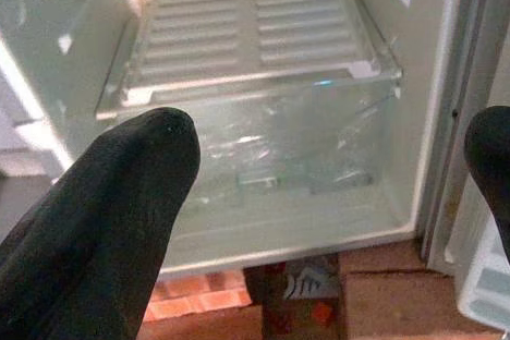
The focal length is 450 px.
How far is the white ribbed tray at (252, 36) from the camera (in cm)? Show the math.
Actual size ≈ 30.1 cm
Edges: (132, 52), (361, 23)
Apparent size = √((361 - 132)² + (52 - 23)²) = 231 px
Depth = focal length × actual size / apparent size = 450 × 30.1 / 231 = 58.6 cm
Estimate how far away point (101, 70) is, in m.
0.554
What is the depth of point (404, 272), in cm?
64.5
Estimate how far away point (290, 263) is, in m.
0.880
